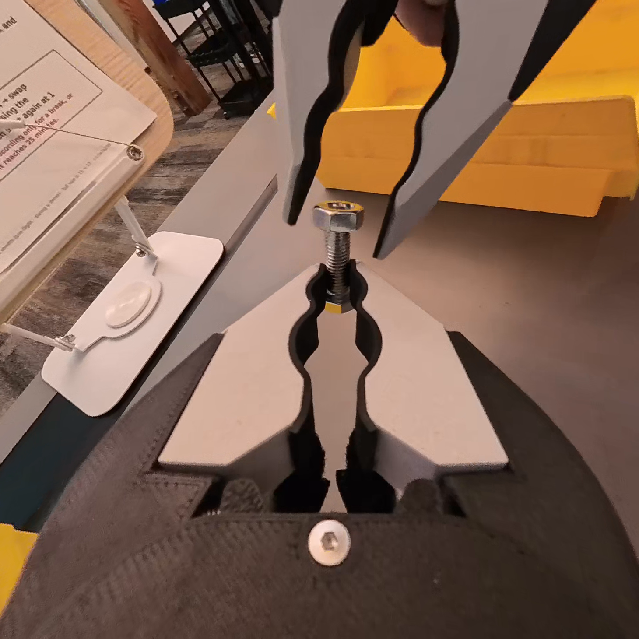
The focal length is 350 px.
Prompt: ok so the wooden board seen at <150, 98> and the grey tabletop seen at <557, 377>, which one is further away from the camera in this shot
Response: the wooden board

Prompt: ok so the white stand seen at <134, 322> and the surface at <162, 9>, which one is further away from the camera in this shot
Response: the surface at <162, 9>

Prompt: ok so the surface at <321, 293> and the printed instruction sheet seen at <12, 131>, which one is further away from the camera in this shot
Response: the printed instruction sheet seen at <12, 131>

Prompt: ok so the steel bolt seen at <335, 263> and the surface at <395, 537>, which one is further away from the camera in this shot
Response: the steel bolt seen at <335, 263>

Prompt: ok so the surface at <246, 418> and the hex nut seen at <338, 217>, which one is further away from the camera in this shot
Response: the hex nut seen at <338, 217>

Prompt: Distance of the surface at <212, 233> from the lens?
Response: 45.1 cm

